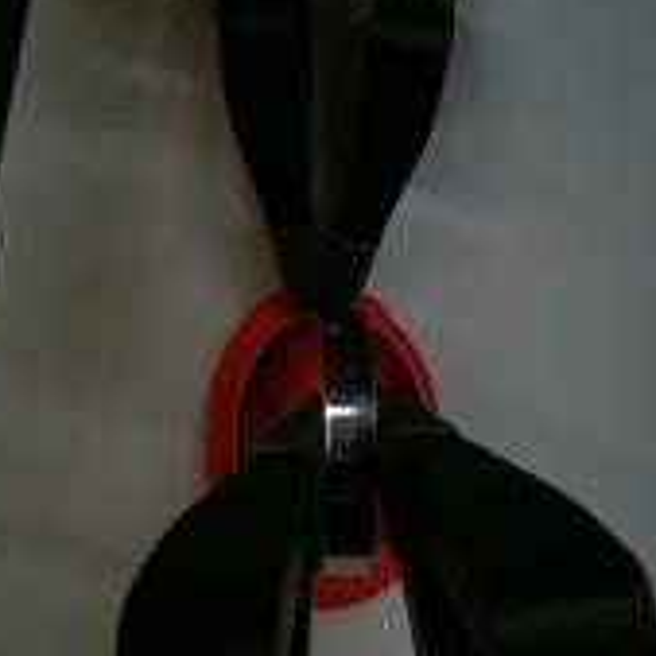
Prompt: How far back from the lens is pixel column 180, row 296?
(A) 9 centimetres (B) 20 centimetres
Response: B

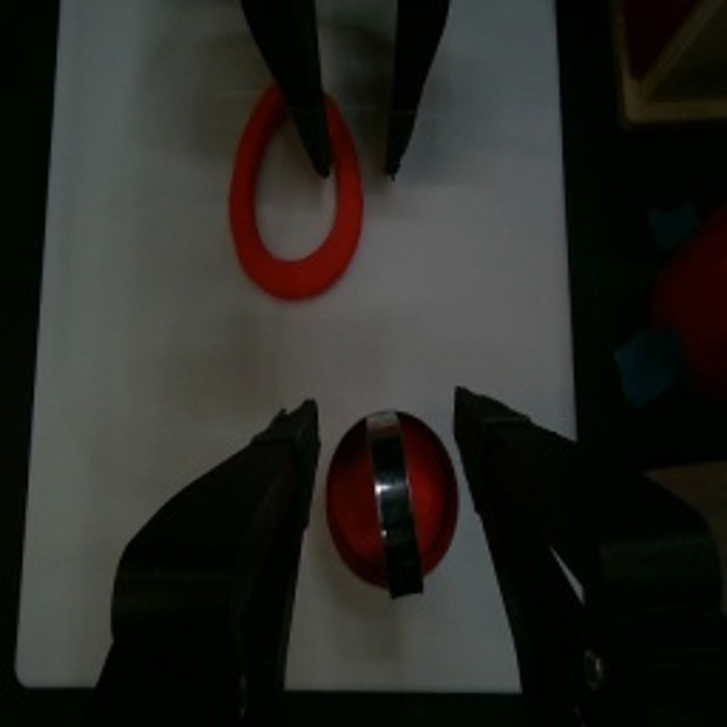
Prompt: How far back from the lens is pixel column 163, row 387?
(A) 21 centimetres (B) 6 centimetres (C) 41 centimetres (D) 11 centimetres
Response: A

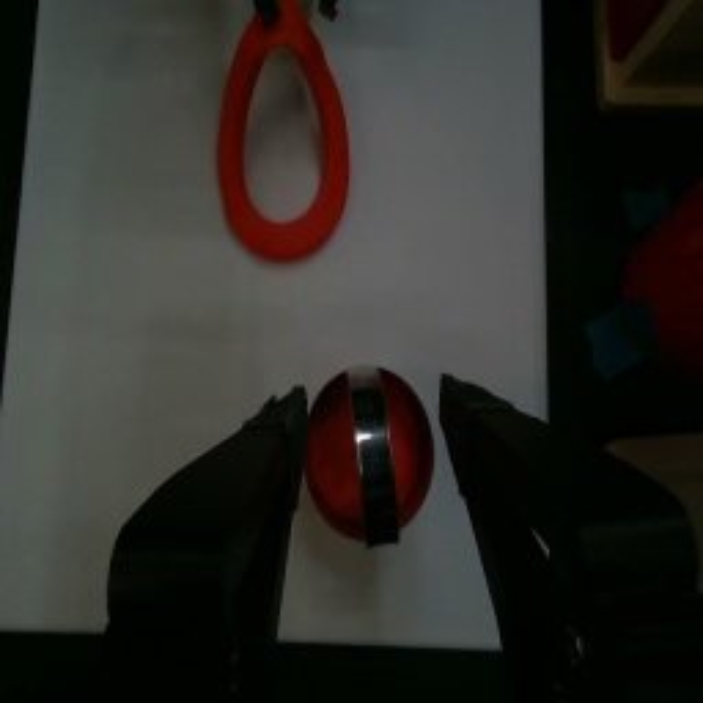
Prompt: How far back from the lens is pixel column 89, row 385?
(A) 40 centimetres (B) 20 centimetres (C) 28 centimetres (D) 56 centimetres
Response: B

